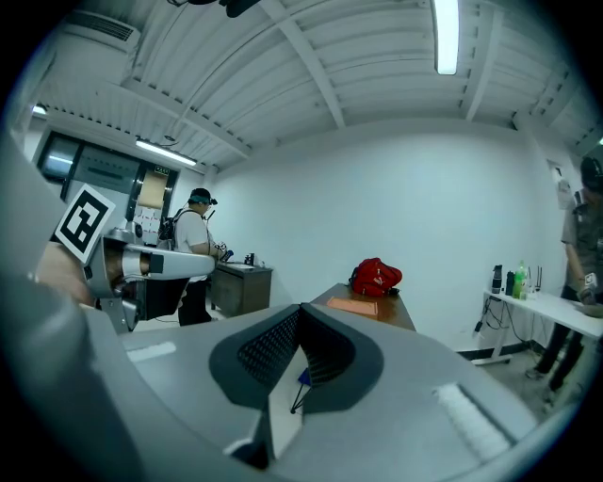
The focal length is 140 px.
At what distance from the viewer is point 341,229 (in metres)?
1.439

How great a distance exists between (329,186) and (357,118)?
105.0cm

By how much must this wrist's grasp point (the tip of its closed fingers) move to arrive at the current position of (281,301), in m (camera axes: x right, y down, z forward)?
(-0.264, 0.739, 1.591)

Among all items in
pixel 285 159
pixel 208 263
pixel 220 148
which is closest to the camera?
pixel 208 263

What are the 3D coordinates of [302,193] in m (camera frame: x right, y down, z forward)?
(0.002, -0.561, 1.705)

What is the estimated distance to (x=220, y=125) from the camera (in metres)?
1.706

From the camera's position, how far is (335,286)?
1267 millimetres

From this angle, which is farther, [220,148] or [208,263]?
[220,148]

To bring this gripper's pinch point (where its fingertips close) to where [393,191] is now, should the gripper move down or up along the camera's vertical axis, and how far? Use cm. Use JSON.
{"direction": "up", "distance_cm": 51.7}

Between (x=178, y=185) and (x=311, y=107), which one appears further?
(x=178, y=185)

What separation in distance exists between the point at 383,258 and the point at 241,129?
2645mm

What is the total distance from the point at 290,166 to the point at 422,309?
2244 millimetres

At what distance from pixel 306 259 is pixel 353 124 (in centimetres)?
179.1

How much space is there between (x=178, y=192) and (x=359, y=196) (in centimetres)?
376.6

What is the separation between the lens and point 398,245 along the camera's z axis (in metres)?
1.165

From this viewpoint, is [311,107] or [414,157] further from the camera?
[311,107]

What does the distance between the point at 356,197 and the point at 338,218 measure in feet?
0.963

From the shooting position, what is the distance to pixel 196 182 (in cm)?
294.3

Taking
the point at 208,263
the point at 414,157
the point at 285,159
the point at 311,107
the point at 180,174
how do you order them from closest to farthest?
the point at 208,263 < the point at 414,157 < the point at 311,107 < the point at 285,159 < the point at 180,174

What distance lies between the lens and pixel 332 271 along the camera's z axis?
4.729 feet

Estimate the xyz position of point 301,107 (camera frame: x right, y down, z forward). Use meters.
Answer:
(-0.010, -1.668, 1.431)

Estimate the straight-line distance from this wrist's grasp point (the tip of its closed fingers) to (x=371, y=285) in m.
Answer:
1.097

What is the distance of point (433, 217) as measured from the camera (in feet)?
3.351

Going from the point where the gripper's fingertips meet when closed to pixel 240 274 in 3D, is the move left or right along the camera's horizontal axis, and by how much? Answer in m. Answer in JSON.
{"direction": "left", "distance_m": 0.671}

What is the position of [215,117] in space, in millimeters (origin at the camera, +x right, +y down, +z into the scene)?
(-1293, -1804, 1521)

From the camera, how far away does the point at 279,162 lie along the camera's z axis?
6.441ft

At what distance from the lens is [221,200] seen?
103.24 inches
